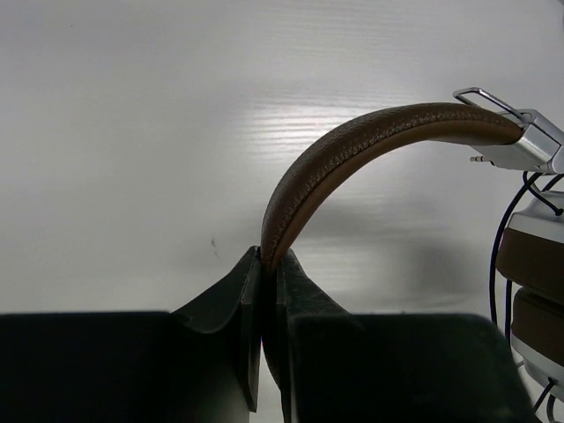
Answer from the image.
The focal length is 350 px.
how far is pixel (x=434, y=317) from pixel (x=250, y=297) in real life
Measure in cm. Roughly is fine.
6 centimeters.
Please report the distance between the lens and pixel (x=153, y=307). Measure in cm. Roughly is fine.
23 centimeters.
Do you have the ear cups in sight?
Yes.
